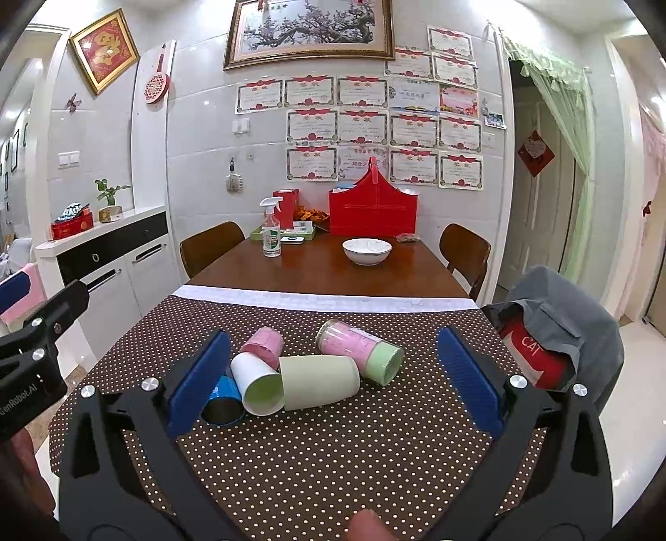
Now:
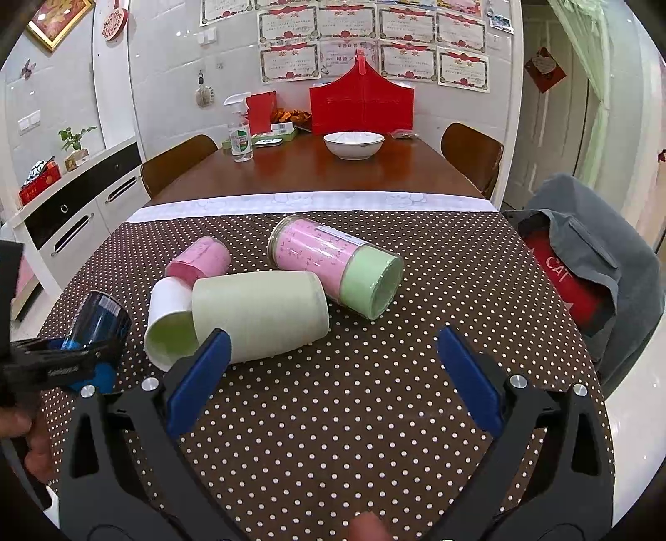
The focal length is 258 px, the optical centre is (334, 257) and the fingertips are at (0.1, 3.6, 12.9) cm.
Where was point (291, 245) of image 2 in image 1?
[333, 339]
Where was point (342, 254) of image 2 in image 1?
[367, 347]
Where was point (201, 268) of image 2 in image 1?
[270, 348]
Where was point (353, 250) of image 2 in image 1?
[374, 345]
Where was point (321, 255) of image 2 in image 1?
[354, 346]
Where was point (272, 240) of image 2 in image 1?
[318, 335]
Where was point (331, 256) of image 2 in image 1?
[360, 348]
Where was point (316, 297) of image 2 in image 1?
[353, 371]
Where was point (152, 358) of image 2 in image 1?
[246, 406]
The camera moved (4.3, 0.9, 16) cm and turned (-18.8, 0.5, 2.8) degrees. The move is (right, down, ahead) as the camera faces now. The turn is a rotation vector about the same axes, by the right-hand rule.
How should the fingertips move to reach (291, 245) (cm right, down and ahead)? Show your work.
Match in image 1: (333, 339)
Lens distortion: small
With the camera's turn undone = (333, 339) rotated by (18.8, -0.5, -2.8) degrees = (333, 252)
Shift in x = 333 - 291 = 42 px
Pixels from centre = 333 - 334 = -1 px
Depth = (focal length * move right - pixels from centre * move ahead) / shift = (258 * 4.3 - (-1) * 16) / 42 = (1109.4 - (-16)) / 42 = 1125.4 / 42 = 26.8 cm
Right of the camera = (x - centre x) * depth / focal length = (291 - 334) * 26.8 / 258 = -4.5 cm
Down from the camera = (y - centre y) * depth / focal length = (245 - 257) * 26.8 / 258 = -1.2 cm
From the fingertips = (right, down, depth) - fingertips = (-4.5, -1.2, 26.8) - (0.1, 3.6, 12.9) = (-4.6, -4.8, 13.9) cm
Would the fingertips close on that exact spot? no
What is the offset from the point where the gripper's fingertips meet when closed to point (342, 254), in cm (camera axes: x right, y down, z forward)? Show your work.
Match in image 1: (367, 347)
Lens distortion: too large to triangulate
Estimated depth: about 23.8 cm
Right of the camera = (x - centre x) * depth / focal length = (342 - 334) * 23.8 / 258 = 0.7 cm
Down from the camera = (y - centre y) * depth / focal length = (254 - 257) * 23.8 / 258 = -0.3 cm
From the fingertips = (right, down, depth) - fingertips = (0.7, -0.3, 23.8) - (0.1, 3.6, 12.9) = (0.6, -3.9, 10.9) cm
Would the fingertips close on that exact spot? no
